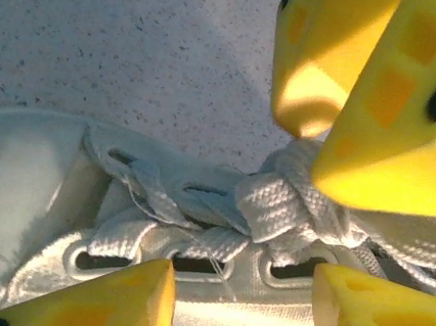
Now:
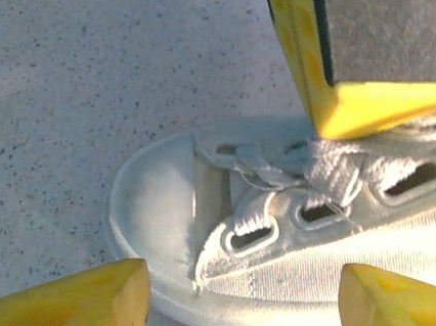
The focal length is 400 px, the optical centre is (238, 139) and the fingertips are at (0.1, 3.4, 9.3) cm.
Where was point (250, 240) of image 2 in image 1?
[99, 265]
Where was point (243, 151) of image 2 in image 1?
[140, 167]
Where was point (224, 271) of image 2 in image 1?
[50, 289]
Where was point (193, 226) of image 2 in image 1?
[40, 222]
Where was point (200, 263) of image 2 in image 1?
[25, 268]
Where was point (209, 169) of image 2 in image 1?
[90, 167]
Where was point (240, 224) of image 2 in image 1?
[99, 242]
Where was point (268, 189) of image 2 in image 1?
[155, 217]
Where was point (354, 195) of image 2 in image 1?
[241, 261]
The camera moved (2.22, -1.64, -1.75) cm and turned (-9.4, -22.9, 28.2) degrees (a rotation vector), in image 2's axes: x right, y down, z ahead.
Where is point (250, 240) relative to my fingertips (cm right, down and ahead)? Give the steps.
Match in image 1: (99, 265)
Lens distortion: small
Without the rotation = (99, 265) rotated by (9.4, 22.9, -28.2) degrees = (315, 204)
Parallax in x = 315 - 250 = 65 px
Pixels from centre = 315 - 238 = 77 px
Depth = (focal length × move right - pixels from centre × move ahead) / parallax = (400 × 2.22 - 77 × (-1.75)) / 65 = (888 - (-134.75)) / 65 = 1022.75 / 65 = 15.7 cm
Right of the camera = (x - centre x) × depth / focal length = (250 - 238) × 15.7 / 400 = 0.5 cm
Down from the camera = (y - centre y) × depth / focal length = (240 - 139) × 15.7 / 400 = 4.0 cm
Offset = (right, down, depth) - fingertips = (0.5, 4.0, 15.7) - (0.1, 3.4, 9.3) = (0.4, 0.6, 6.4) cm
Between the fingers? no
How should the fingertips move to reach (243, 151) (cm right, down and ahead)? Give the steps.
Match in image 1: (140, 167)
Lens distortion: small
Without the rotation = (140, 167) rotated by (9.4, 22.9, -28.2) degrees = (305, 107)
Parallax in x = 305 - 243 = 62 px
Pixels from centre = 305 - 238 = 67 px
Depth = (focal length × move right - pixels from centre × move ahead) / parallax = (400 × 2.22 - 67 × (-1.75)) / 62 = (888 - (-117.25)) / 62 = 1005.25 / 62 = 16.2 cm
Right of the camera = (x - centre x) × depth / focal length = (243 - 238) × 16.2 / 400 = 0.2 cm
Down from the camera = (y - centre y) × depth / focal length = (151 - 139) × 16.2 / 400 = 0.5 cm
Offset = (right, down, depth) - fingertips = (0.2, 0.5, 16.2) - (0.1, 3.4, 9.3) = (0.1, -2.9, 6.9) cm
Between the fingers? no
